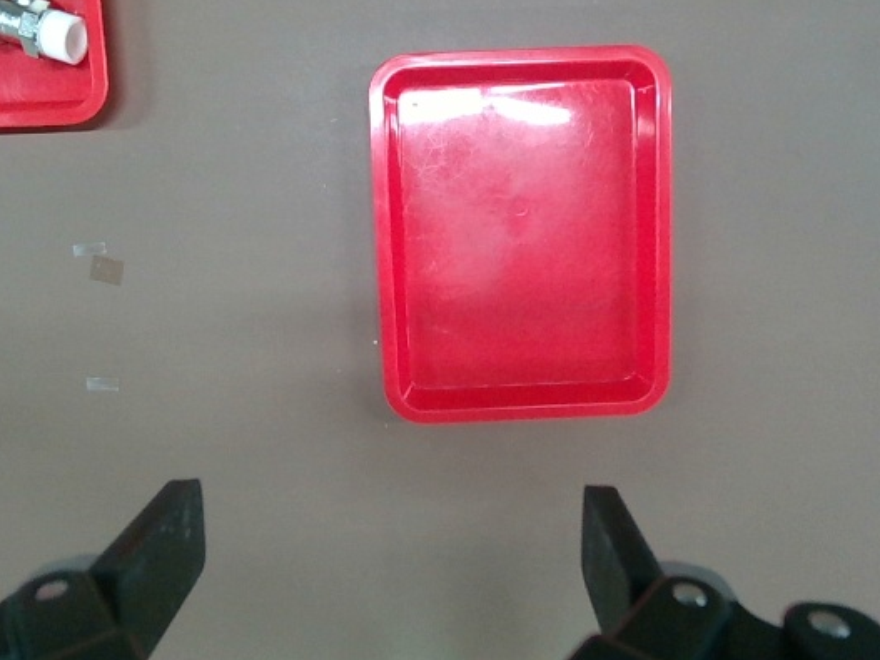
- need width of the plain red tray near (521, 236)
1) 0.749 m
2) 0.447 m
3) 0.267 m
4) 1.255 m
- 3
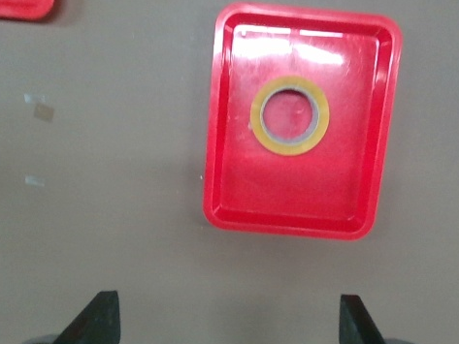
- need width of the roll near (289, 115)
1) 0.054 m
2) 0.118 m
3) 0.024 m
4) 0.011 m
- 2
